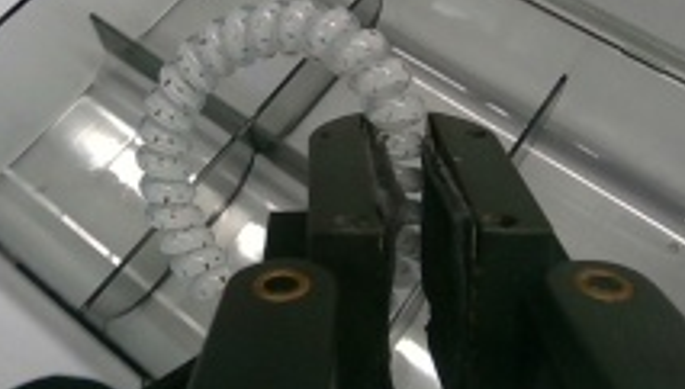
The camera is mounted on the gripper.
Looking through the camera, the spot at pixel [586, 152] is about twenty centimetres away.
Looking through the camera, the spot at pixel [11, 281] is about nineteen centimetres away.
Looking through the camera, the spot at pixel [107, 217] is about twenty centimetres away.
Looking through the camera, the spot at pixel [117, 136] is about twenty-one centimetres away.
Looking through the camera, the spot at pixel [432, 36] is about twenty-one centimetres away.
